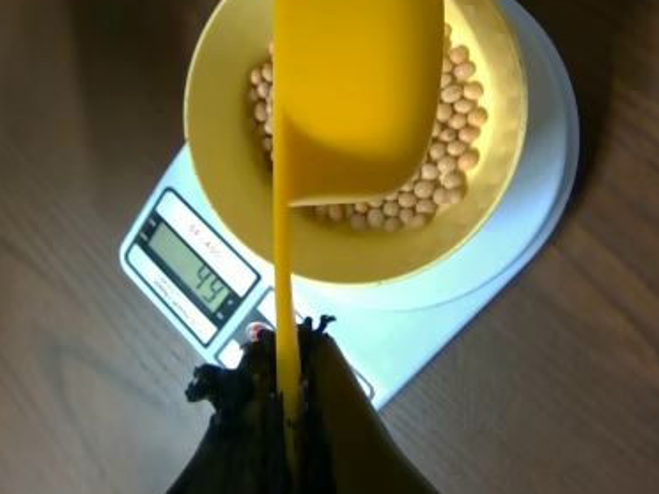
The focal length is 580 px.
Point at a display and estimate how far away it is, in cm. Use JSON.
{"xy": [192, 270], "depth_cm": 29.5}
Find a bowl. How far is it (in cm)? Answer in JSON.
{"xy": [341, 255], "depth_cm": 21.3}
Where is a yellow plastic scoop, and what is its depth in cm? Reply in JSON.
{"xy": [356, 59], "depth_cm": 10.2}
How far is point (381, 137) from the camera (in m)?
0.104
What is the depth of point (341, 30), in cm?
10.2
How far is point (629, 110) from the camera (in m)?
0.229
